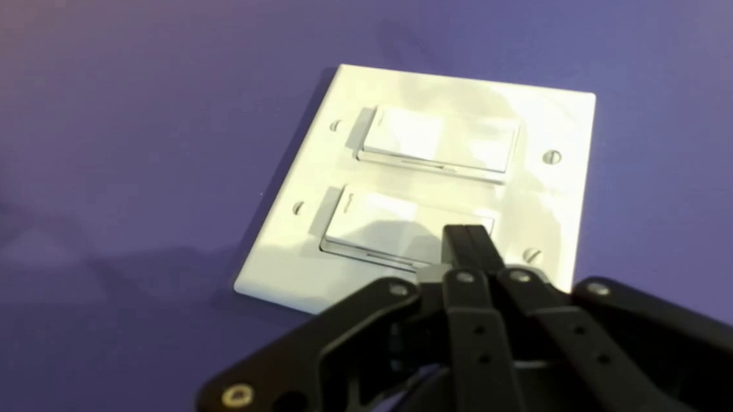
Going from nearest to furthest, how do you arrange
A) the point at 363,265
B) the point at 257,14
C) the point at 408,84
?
1. the point at 363,265
2. the point at 408,84
3. the point at 257,14

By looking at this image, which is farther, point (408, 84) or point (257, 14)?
point (257, 14)

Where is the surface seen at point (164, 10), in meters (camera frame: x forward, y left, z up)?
(0.298, 0.125, 0.121)

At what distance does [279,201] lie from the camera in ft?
0.687

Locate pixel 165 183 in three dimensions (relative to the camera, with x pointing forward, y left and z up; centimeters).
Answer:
(23.1, 9.6, 1.1)

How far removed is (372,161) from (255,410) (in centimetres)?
13.8

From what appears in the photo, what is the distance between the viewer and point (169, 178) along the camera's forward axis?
0.232 metres

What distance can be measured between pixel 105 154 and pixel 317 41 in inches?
4.89

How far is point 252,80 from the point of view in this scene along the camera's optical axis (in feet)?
0.839

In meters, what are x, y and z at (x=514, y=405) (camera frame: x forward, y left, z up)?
(0.074, -0.023, -0.031)

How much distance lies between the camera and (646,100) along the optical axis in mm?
207

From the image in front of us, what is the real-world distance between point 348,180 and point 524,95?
0.088 metres

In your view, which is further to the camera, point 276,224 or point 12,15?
point 12,15

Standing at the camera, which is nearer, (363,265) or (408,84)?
(363,265)

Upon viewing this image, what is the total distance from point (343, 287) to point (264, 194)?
6.3cm

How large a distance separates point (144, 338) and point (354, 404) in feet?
0.407

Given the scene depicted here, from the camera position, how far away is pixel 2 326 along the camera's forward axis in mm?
207

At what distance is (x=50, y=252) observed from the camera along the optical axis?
0.727 ft

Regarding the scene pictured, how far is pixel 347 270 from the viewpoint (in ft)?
0.615

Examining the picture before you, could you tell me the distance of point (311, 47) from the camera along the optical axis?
0.852 ft

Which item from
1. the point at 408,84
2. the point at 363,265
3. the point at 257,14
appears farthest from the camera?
the point at 257,14

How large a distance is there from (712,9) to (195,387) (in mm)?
287

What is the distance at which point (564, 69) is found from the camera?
223 mm
